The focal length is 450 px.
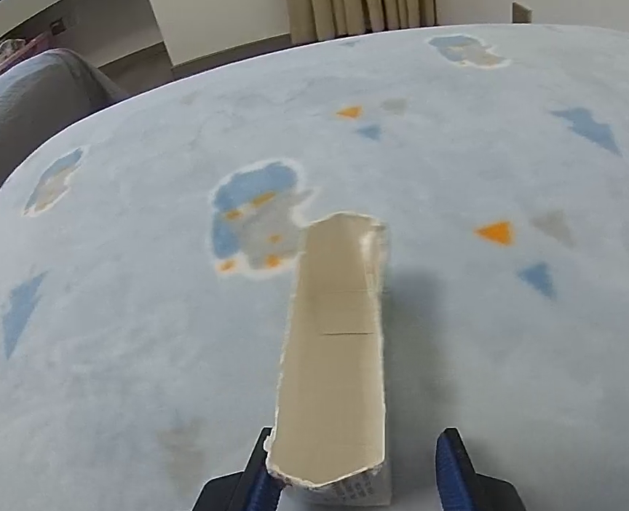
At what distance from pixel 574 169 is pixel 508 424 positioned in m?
0.15

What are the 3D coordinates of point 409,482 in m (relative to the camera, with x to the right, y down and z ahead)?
(0.027, 0.066, 0.116)

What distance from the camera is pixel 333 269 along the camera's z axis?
0.13 meters

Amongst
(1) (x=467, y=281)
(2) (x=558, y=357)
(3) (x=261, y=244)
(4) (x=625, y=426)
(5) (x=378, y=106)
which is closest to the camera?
(4) (x=625, y=426)

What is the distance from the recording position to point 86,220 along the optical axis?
257mm

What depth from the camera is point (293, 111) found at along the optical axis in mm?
290

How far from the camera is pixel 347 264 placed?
0.419 ft

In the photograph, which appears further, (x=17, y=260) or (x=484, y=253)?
(x=17, y=260)

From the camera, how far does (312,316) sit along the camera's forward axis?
117mm

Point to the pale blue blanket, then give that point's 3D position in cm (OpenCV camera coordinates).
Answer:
(575, 354), at (8.9, 3.1, 13.2)

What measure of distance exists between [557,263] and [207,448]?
14.9cm

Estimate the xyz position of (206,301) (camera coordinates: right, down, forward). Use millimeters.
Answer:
(-45, 18, 184)

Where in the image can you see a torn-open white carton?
[335, 369]

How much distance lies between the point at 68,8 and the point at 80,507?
2.62 meters

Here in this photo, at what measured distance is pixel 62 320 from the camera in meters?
0.20

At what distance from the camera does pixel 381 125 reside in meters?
0.26

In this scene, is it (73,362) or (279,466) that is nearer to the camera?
(279,466)

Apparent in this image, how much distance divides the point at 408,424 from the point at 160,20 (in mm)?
1912

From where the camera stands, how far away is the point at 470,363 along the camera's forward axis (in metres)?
0.14
